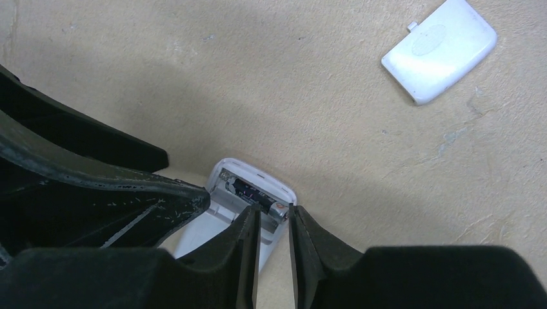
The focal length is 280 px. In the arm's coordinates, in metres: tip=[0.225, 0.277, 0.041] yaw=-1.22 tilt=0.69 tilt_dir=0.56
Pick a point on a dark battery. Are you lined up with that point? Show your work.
Dark battery: at (254, 192)
Where the gripper would land, going straight down: (278, 202)
Gap right in the picture ≈ -0.014 m
Gap up in the picture ≈ 0.005 m
Picture right, in the arm's axes = (cos(yaw), sin(yaw)) = (cos(-1.22), sin(-1.22)) = (0.344, -0.939)
Picture up, in the arm's axes = (-sin(yaw), cos(yaw)) = (0.939, 0.344)
Move = gap right * picture right + gap up * picture up = -0.014 * (0.344, -0.939) + 0.005 * (0.939, 0.344) = (0.000, 0.015) m
Goal = tip + move = (0.225, 0.277) + (0.000, 0.015) = (0.225, 0.292) m
Distance to move = sqrt(0.000^2 + 0.015^2) = 0.015 m
Lined up (within 0.02 m)? 0.015 < 0.02, so yes
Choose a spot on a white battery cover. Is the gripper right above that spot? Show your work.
White battery cover: at (440, 51)
Where the gripper would land, going straight down: (278, 202)
Gap right in the picture ≈ 0.083 m
Gap up in the picture ≈ 0.081 m
Picture right, in the arm's axes = (cos(yaw), sin(yaw)) = (cos(-1.22), sin(-1.22)) = (0.344, -0.939)
Picture up, in the arm's axes = (-sin(yaw), cos(yaw)) = (0.939, 0.344)
Move = gap right * picture right + gap up * picture up = 0.083 * (0.344, -0.939) + 0.081 * (0.939, 0.344) = (0.105, -0.050) m
Goal = tip + move = (0.225, 0.277) + (0.105, -0.050) = (0.330, 0.227) m
Distance to move = sqrt(0.105^2 + (-0.050)^2) = 0.116 m
Lined up (within 0.02 m)? 0.116 >= 0.02, so no
